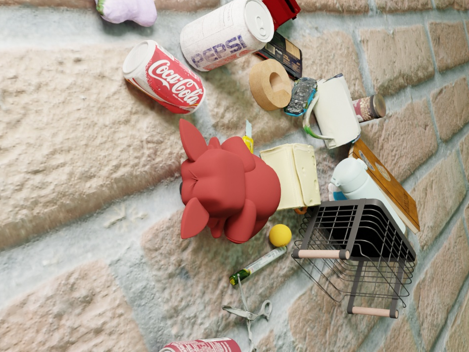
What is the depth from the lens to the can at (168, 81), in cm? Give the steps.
Edges: (130, 51), (199, 106)
Actual size across the view ≈ 12.3 cm
Size in the image = √((199 − 130)² + (106 − 51)²) = 88 px
Focal length ≈ 450 px
Distance from the camera = focal length × actual size / size in the image = 450 × 12.3 / 88 = 62.9 cm
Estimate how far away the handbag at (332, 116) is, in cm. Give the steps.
Edges: (318, 81), (339, 146)
Actual size across the view ≈ 14.9 cm
Size in the image = √((339 − 318)² + (146 − 81)²) = 68 px
Distance from the camera = focal length × actual size / size in the image = 450 × 14.9 / 68 = 98.6 cm
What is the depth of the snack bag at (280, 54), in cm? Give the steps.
Edges: (261, 49), (301, 77)
Actual size across the view ≈ 9.8 cm
Size in the image = √((301 − 261)² + (77 − 49)²) = 49 px
Distance from the camera = focal length × actual size / size in the image = 450 × 9.8 / 49 = 90.0 cm
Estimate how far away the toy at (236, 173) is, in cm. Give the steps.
Edges: (233, 136), (233, 242)
Actual size across the view ≈ 15.4 cm
Size in the image = 242 − 136 = 106 px
Distance from the camera = focal length × actual size / size in the image = 450 × 15.4 / 106 = 65.4 cm
